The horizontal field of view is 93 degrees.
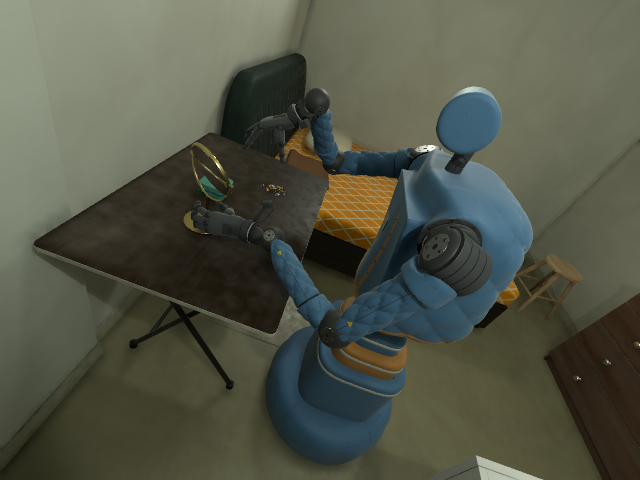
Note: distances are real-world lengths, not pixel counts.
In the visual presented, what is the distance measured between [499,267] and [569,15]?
9.018ft

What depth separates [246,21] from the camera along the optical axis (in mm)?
1470

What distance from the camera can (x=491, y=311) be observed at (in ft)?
6.682

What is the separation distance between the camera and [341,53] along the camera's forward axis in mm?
2608

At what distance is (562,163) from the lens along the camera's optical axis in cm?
280.4

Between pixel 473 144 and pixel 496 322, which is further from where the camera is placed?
pixel 496 322

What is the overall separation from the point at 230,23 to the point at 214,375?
1548mm

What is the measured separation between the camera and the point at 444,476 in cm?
68.0

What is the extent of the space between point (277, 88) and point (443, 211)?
66.83 inches

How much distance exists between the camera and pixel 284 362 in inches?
50.30

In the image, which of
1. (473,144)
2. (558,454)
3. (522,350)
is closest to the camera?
(473,144)

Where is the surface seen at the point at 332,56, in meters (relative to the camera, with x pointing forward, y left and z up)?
(2.632, -0.109, 1.598)

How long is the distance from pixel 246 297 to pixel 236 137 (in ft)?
3.722

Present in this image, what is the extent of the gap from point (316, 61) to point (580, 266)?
9.662 ft

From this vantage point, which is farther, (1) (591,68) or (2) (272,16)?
(1) (591,68)

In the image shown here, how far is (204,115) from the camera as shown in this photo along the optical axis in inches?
56.15

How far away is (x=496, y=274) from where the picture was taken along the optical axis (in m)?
0.641

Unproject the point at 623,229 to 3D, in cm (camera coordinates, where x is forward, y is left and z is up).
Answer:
(242.3, -243.3, 8.4)

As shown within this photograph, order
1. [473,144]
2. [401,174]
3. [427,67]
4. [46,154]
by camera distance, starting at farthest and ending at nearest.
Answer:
1. [427,67]
2. [401,174]
3. [46,154]
4. [473,144]

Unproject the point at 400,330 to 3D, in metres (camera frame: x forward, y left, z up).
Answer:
(0.805, -0.214, -0.241)

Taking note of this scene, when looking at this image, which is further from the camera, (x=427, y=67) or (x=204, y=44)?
(x=427, y=67)

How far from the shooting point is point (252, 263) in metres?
0.884

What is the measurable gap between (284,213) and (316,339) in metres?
0.501
